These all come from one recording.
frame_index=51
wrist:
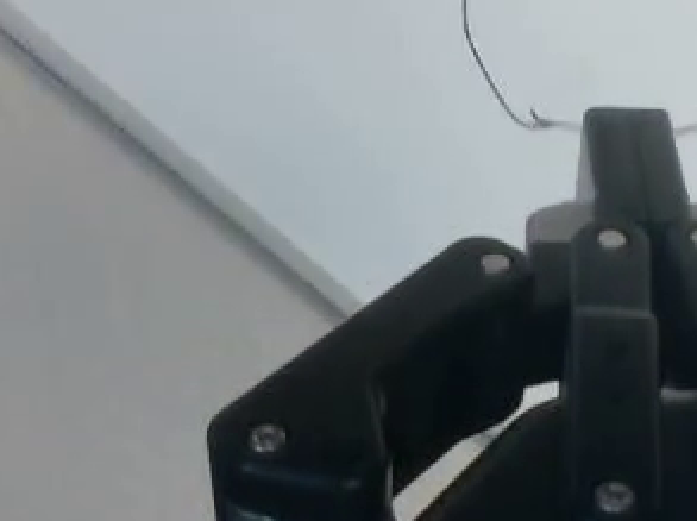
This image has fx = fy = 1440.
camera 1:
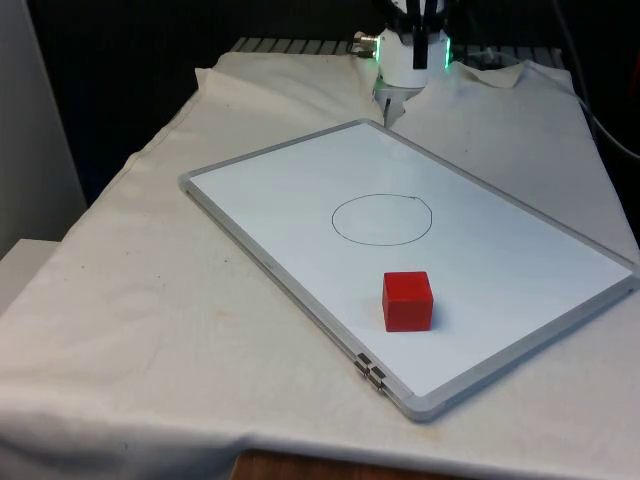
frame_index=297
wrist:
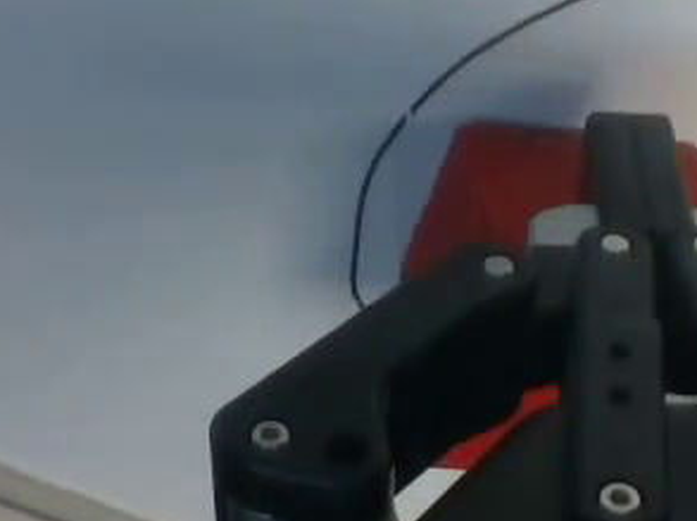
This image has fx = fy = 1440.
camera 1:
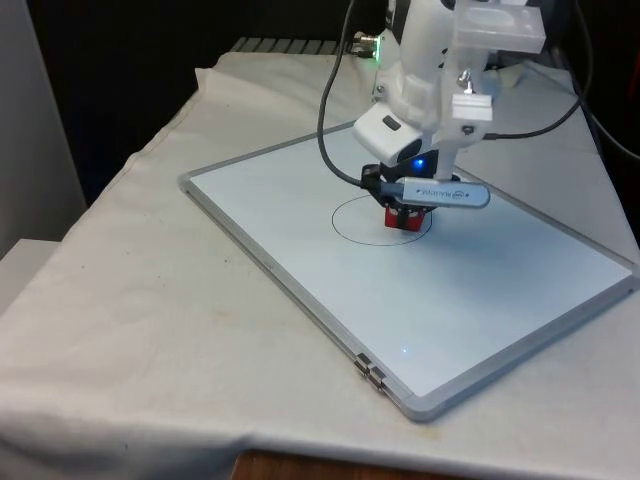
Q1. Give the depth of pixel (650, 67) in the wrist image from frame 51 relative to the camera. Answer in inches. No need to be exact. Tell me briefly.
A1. 21 inches from the camera.

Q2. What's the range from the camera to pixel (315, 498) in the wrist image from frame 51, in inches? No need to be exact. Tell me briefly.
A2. Around 6 inches.

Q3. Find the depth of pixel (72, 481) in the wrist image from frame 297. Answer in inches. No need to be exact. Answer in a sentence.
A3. The depth is 15 inches.

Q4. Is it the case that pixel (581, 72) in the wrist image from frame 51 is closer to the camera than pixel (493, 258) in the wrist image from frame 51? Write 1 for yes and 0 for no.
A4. 0

